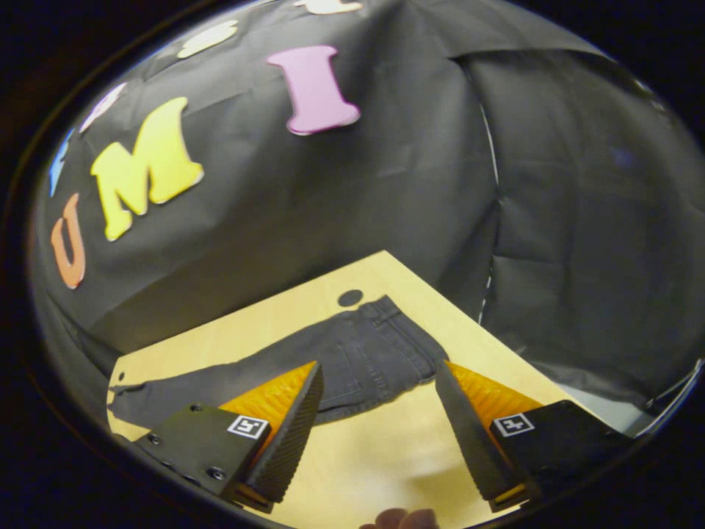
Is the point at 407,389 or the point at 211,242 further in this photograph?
the point at 211,242

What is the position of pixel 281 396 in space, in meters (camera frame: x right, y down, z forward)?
(-0.037, 0.074, 0.097)

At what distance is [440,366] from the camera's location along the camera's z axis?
0.126 meters

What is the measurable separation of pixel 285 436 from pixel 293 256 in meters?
0.500

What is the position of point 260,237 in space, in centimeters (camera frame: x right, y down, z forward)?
(-20.6, -6.8, 49.3)

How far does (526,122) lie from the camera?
38.4 centimetres

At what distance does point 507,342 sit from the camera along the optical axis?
749 millimetres

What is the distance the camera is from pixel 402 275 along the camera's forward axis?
466 mm

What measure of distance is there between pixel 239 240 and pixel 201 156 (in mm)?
231

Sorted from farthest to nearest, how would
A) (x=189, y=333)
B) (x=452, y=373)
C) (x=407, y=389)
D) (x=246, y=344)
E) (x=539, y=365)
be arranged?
(x=539, y=365) → (x=189, y=333) → (x=246, y=344) → (x=407, y=389) → (x=452, y=373)

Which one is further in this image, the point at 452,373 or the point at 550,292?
the point at 550,292

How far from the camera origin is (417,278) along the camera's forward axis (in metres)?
0.434

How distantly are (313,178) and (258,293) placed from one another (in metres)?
0.338

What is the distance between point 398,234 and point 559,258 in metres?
0.494

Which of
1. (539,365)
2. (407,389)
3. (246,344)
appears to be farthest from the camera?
(539,365)

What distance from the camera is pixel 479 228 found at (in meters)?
0.604

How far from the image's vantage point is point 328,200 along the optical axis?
19.84 inches

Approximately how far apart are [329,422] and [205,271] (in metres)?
0.453

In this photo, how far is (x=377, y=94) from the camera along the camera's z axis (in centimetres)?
38.9

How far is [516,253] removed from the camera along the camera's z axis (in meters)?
0.605

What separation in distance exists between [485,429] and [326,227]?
0.517m

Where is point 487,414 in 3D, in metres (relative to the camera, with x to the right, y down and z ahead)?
(0.054, 0.072, 0.067)

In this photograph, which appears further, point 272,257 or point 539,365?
point 539,365
